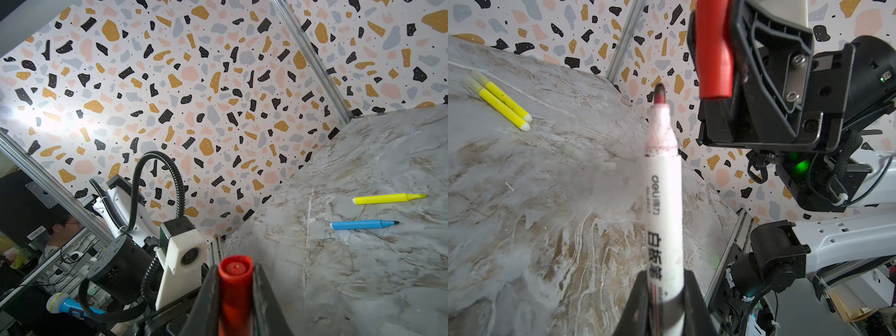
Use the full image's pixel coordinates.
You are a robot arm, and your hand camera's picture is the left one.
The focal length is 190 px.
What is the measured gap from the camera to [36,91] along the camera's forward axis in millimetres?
673

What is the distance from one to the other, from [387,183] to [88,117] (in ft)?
3.013

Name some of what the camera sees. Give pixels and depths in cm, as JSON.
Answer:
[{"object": "blue pen", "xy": [362, 225], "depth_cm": 35.7}, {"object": "red pen cap", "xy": [235, 288], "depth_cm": 7.3}]

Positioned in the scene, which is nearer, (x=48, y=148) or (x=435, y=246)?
(x=435, y=246)

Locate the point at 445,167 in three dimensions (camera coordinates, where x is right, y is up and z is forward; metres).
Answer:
(0.422, 0.001, 0.331)

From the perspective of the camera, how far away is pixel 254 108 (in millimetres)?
759

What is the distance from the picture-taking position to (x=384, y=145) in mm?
493

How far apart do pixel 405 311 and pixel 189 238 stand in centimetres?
30.0

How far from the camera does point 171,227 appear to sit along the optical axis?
196 millimetres

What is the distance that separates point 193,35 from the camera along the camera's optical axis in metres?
0.710

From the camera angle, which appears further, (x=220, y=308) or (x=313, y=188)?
(x=313, y=188)

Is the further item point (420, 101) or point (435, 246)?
point (420, 101)

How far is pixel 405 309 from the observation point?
0.775 feet

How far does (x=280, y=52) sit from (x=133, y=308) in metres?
0.844

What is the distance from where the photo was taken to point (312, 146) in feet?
2.611

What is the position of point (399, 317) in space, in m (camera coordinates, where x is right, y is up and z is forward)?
(0.232, -0.185, 0.236)

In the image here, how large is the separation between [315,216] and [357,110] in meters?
0.519

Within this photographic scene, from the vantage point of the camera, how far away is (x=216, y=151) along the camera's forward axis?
2.503ft
